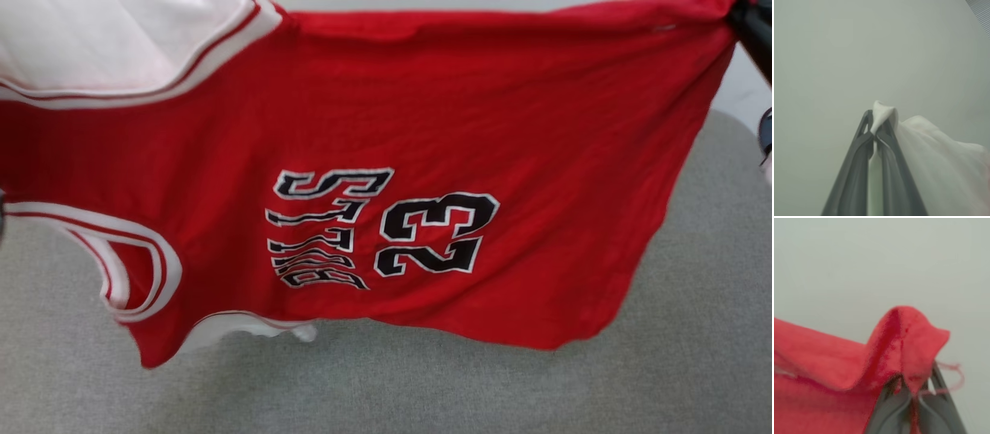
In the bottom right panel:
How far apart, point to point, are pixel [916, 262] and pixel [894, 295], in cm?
9 cm.

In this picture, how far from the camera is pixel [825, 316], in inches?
28 in.

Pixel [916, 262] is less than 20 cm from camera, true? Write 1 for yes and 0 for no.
0

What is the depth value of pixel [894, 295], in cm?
62 cm.

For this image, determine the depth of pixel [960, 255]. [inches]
21 in.

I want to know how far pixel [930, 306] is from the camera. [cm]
59 cm.

